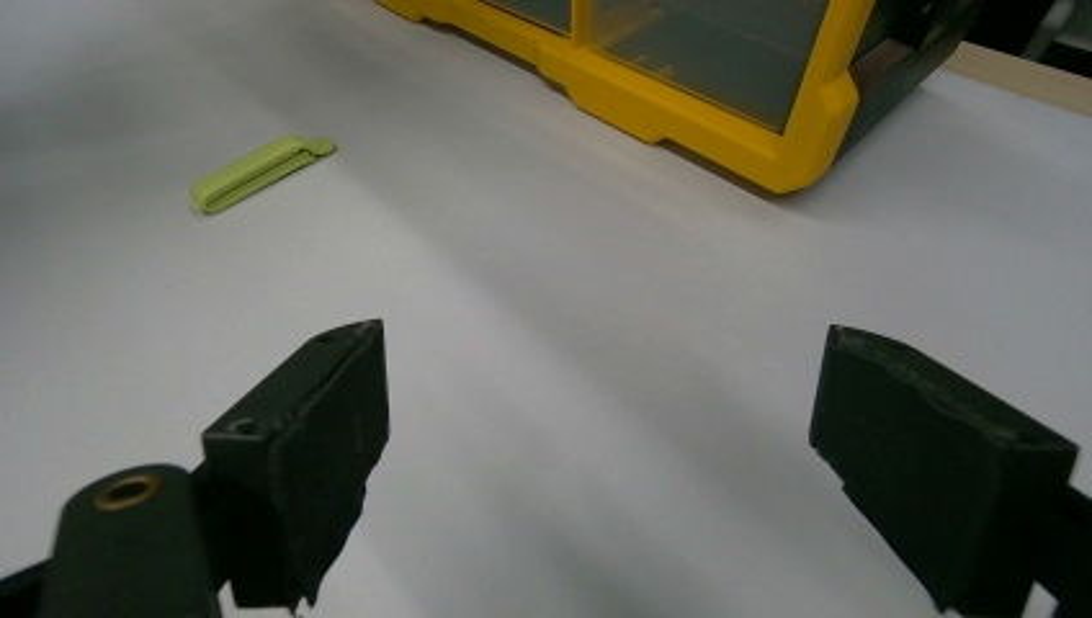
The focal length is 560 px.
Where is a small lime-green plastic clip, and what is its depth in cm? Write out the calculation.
Location: (289, 153)
Opposite edges: (195, 202), (315, 139)
Size in the image = √((315 - 195)² + (202 - 139)²) = 136 px
Actual size ≈ 6.1 cm
Distance = focal length × actual size / size in the image = 560 × 6.1 / 136 = 25.1 cm
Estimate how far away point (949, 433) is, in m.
0.071
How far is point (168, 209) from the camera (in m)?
0.251
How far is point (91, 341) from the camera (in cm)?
20.6
